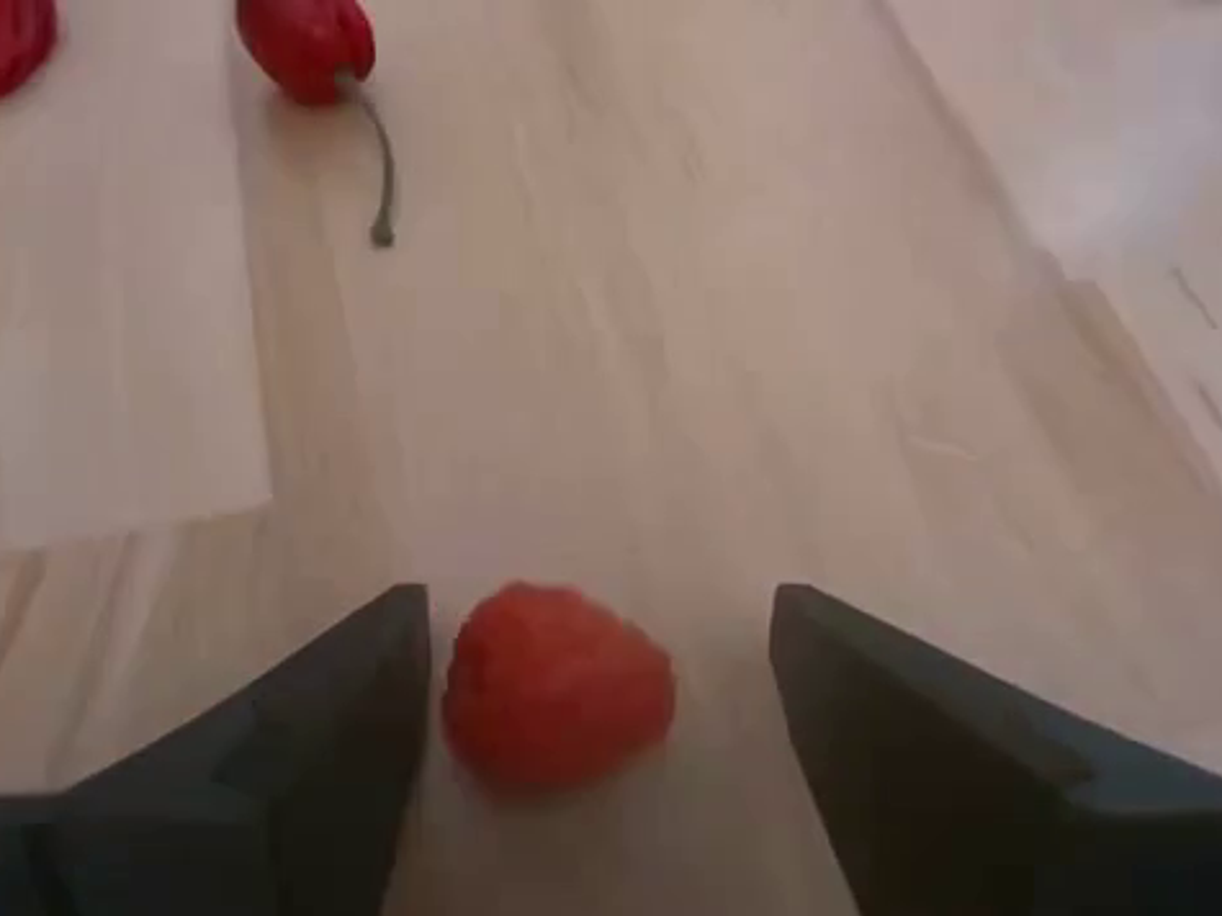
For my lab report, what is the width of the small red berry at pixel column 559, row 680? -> 2.8 cm
